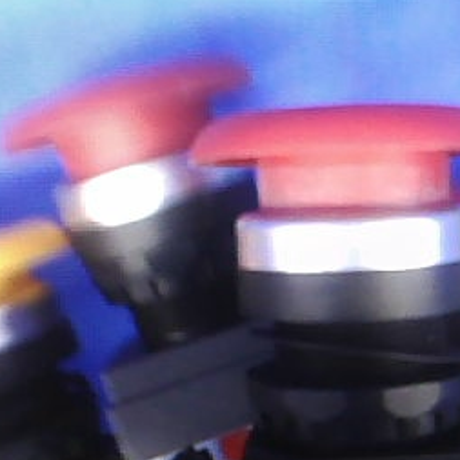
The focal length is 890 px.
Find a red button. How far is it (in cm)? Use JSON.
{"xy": [146, 115], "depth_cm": 12.8}
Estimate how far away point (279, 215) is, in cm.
10.9
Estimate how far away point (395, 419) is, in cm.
10.7
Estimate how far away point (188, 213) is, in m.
0.134
